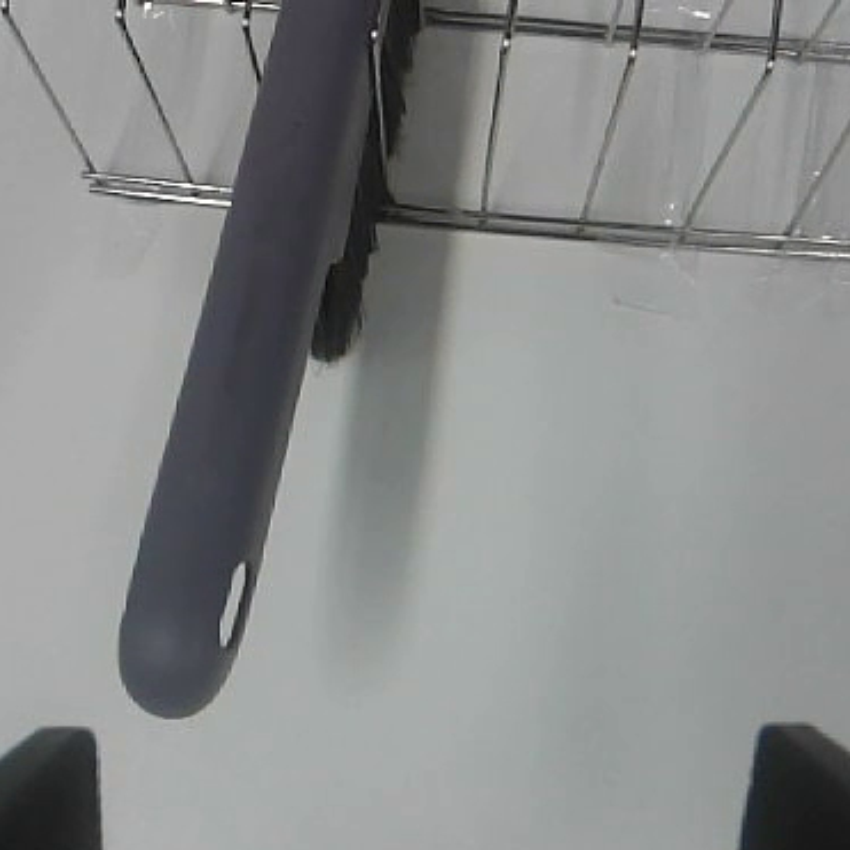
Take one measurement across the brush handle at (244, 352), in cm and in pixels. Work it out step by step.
Actual size ~ 2.9 cm
Edges: (195, 340), (305, 368)
Apparent size = sqrt((305 - 195)**2 + (368 - 340)**2) = 114 px
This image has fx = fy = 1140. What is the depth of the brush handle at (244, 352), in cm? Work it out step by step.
Depth = focal length * actual size / apparent size = 1140 * 2.9 / 114 = 29.0 cm
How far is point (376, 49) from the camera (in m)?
0.340
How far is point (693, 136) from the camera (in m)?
0.434
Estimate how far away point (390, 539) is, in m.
0.412
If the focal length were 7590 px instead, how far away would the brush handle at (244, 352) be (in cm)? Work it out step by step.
Depth = focal length * actual size / apparent size = 7590 * 2.9 / 114 = 193.1 cm
